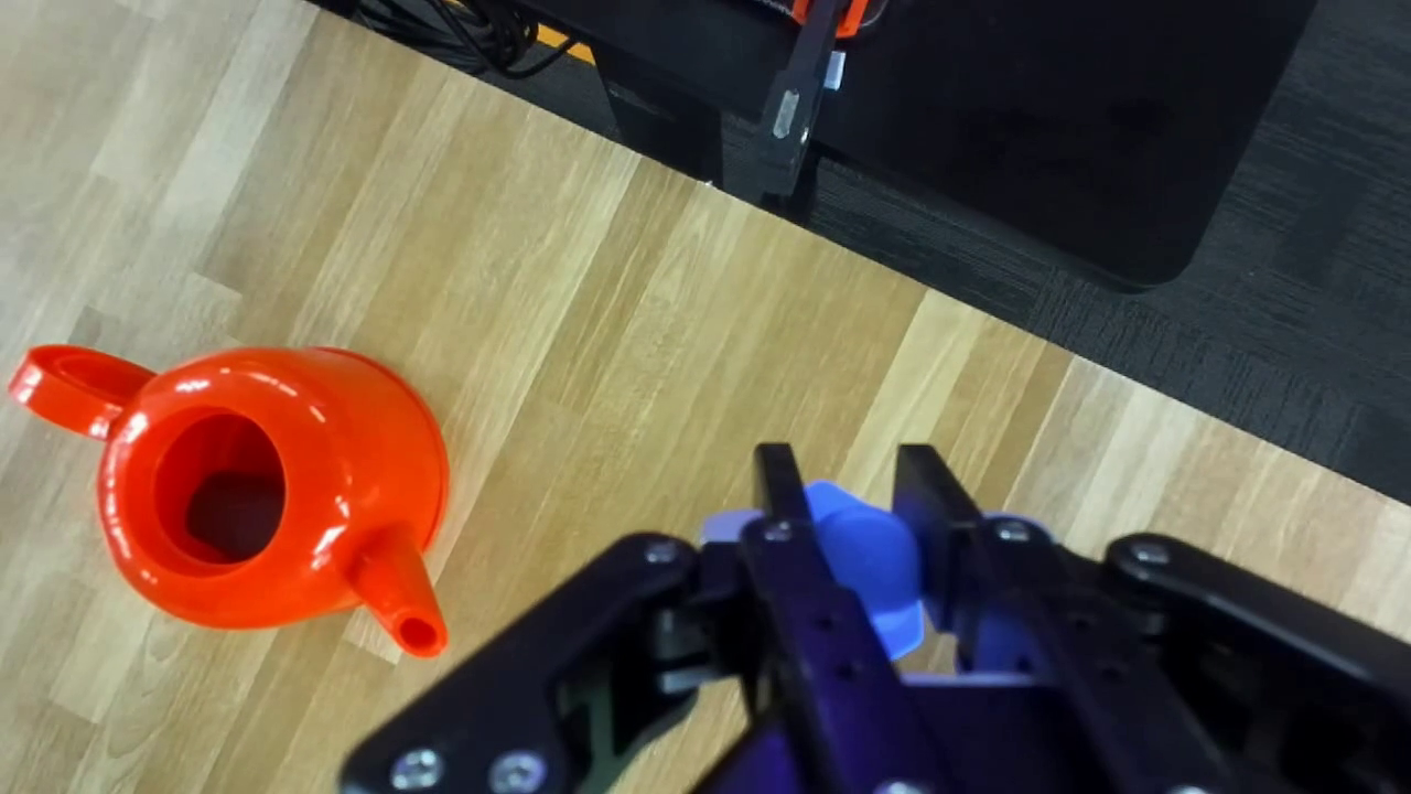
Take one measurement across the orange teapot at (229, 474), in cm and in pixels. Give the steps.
Actual size: about 9.7 cm
Opposite edges: (228, 629), (230, 349)
Size in the image = sqrt((230 - 228)^2 + (629 - 349)^2) = 280 px
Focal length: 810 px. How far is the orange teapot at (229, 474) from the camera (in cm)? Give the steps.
Distance from the camera = focal length * actual size / size in the image = 810 * 9.7 / 280 = 28.1 cm
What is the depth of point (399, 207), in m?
0.365
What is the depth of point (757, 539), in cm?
12.6
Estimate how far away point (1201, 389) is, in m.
1.122
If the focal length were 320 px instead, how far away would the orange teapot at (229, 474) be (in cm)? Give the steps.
Distance from the camera = focal length * actual size / size in the image = 320 * 9.7 / 280 = 11.1 cm
